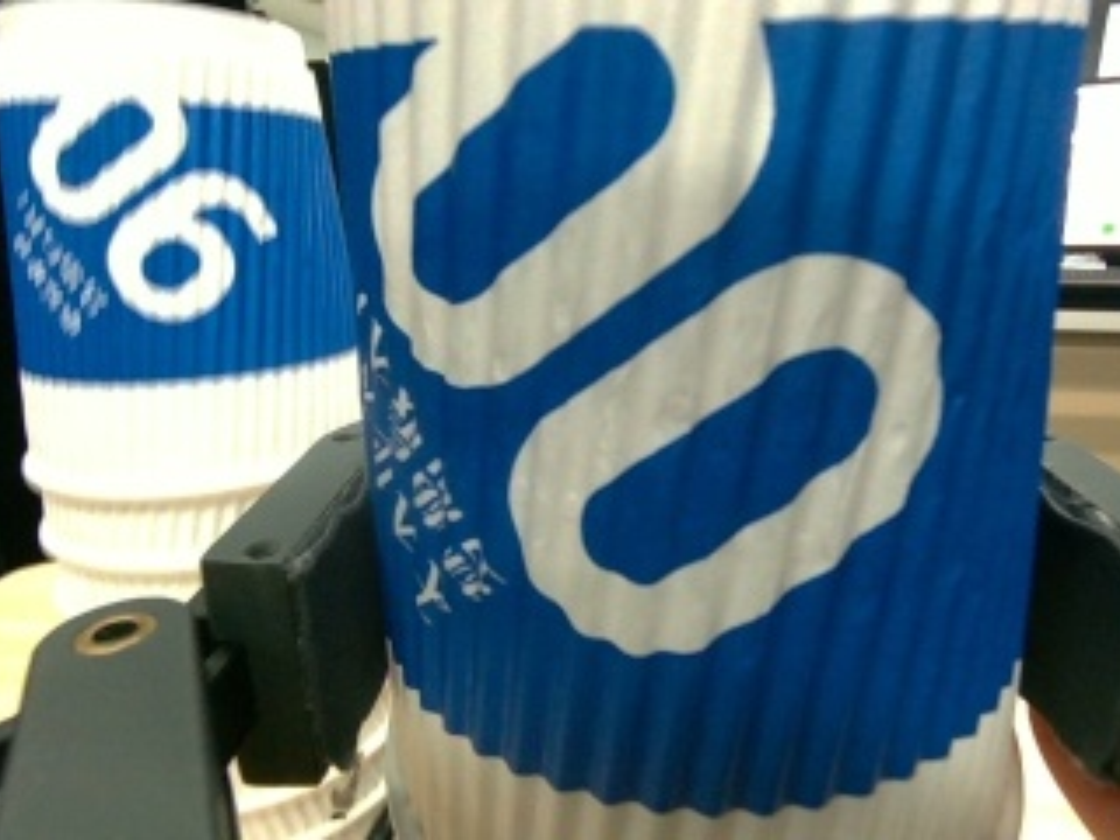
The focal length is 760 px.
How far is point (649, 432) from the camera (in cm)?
5.1
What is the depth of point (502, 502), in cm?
5.5
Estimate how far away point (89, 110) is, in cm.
13.7
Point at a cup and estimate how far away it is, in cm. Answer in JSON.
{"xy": [705, 404], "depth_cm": 5.1}
